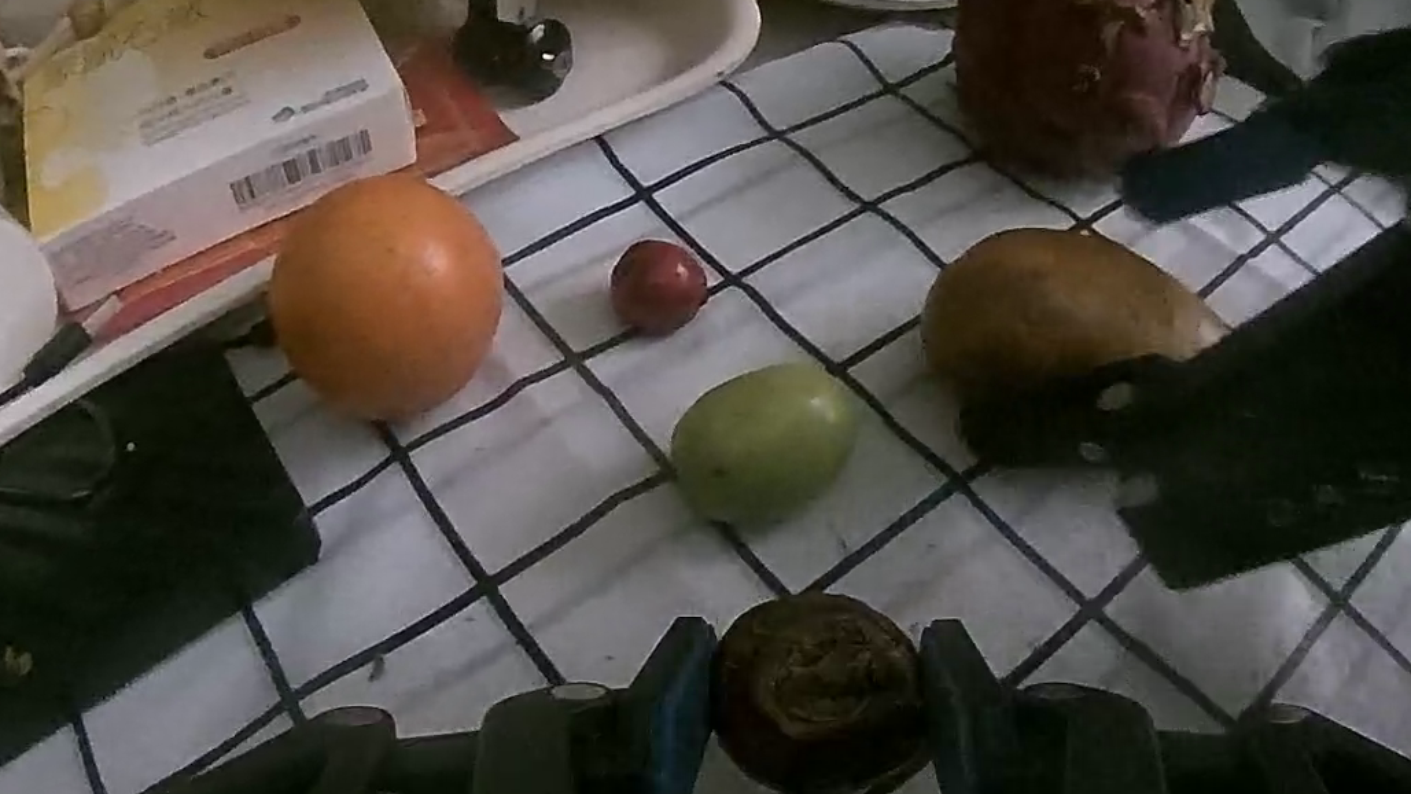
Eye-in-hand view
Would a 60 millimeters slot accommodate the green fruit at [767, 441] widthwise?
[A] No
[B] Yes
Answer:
[B]
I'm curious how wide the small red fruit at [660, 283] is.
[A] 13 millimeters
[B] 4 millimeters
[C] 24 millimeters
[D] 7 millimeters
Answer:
[C]
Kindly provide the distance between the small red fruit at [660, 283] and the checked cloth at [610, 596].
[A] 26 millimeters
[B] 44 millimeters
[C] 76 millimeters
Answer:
[C]
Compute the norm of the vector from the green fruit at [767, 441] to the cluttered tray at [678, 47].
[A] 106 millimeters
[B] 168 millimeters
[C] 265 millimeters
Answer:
[B]
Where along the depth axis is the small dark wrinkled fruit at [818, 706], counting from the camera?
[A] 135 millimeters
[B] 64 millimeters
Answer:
[A]
